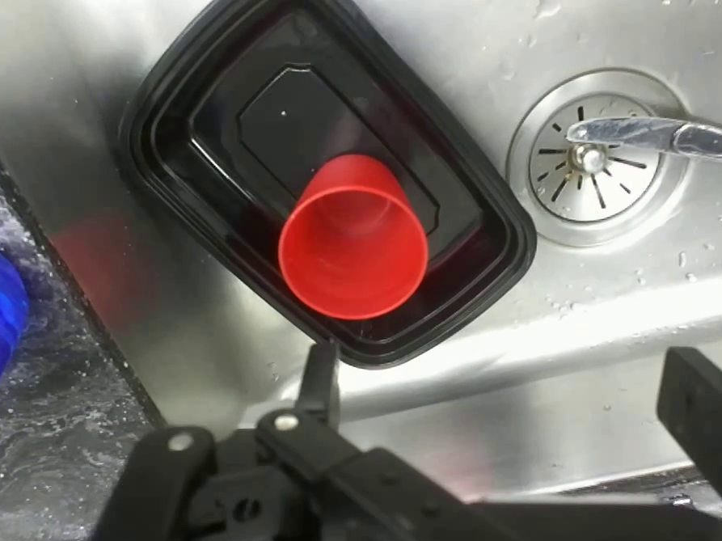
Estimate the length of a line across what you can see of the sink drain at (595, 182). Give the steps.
Real size ≈ 11.2 cm
Endpoints: (594, 73), (597, 244)
Size in the image = √((597 - 594)² + (244 - 73)²) = 171 px
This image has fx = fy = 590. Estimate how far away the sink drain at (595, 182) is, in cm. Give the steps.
Distance from the camera = focal length × real size / size in the image = 590 × 11.2 / 171 = 38.6 cm
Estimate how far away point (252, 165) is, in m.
0.372
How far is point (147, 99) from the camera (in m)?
0.316
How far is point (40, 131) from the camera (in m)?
0.274
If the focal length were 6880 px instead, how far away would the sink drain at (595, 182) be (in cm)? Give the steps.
Distance from the camera = focal length × real size / size in the image = 6880 × 11.2 / 171 = 450.6 cm
